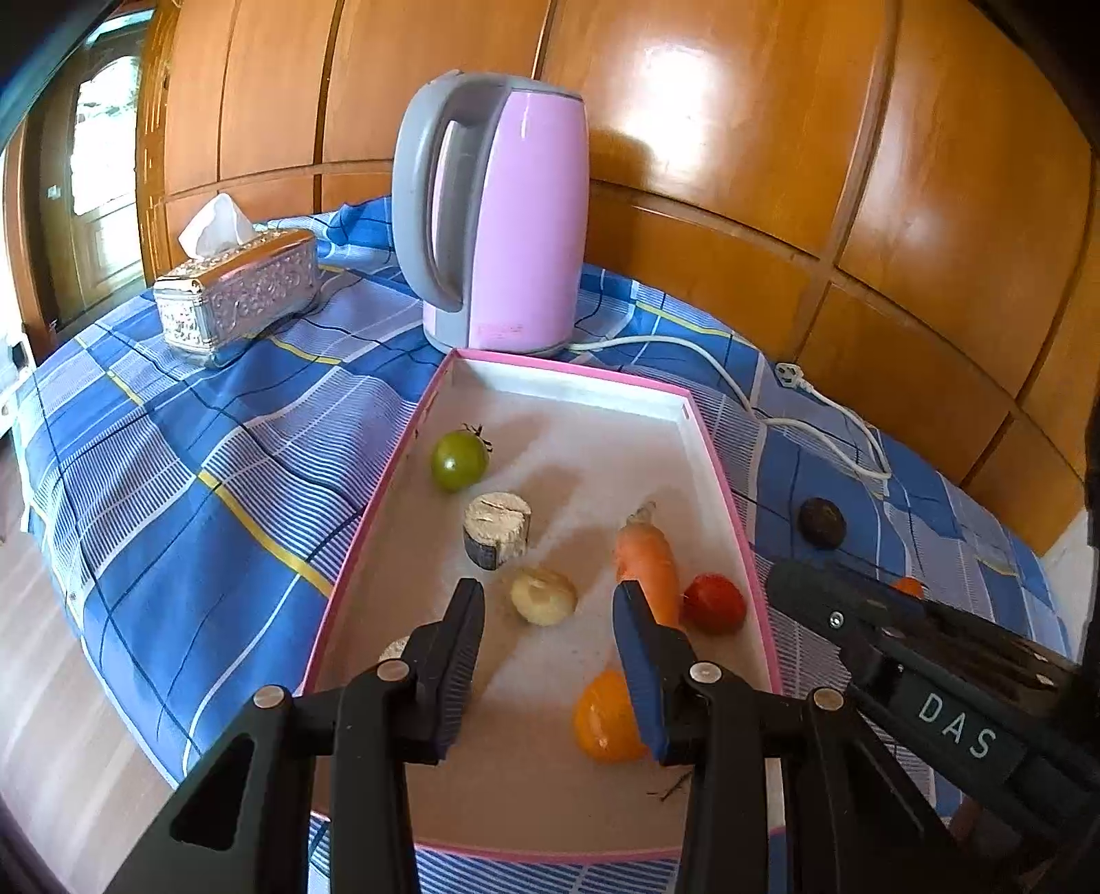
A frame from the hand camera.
Input: To get to the carrot, which way along the depth axis does the pink-rimmed tray at pixel (586, 442) move, closer to the camera or farther from it?
Output: Closer
Input: Pretend the robot grabs the carrot and brings it to the green tomato at pixel (460, 457). Does the gripper carry it left or right in the frame?
Output: Left
Input: Hey, how would you shift the pink-rimmed tray at pixel (586, 442) so it ends up where the green tomato at pixel (460, 457) is? Use the camera's left/right, up/down and forward/back. In m, please. Roughly is fine.
Output: Left 0.07 m / down 0.01 m / back 0.06 m
